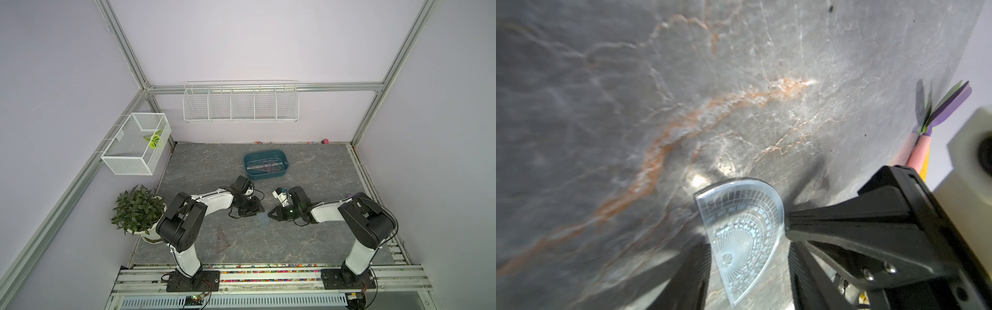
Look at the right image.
Tell me how far into the scene the bluish protractor at pixel [739, 235] sits, measured from the camera. A rough figure will do. -> 11 cm
